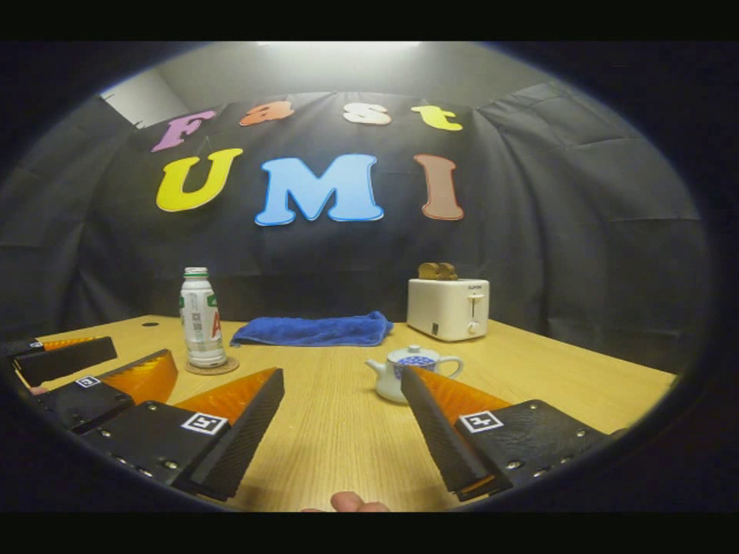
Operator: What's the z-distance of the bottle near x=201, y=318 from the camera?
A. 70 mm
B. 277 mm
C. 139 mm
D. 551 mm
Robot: B
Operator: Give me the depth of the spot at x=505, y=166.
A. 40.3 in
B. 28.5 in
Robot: B
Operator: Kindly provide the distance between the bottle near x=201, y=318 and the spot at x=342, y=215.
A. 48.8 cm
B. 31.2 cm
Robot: A
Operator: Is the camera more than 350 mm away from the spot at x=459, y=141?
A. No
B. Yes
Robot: B
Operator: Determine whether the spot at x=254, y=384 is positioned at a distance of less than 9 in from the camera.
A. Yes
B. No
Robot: A
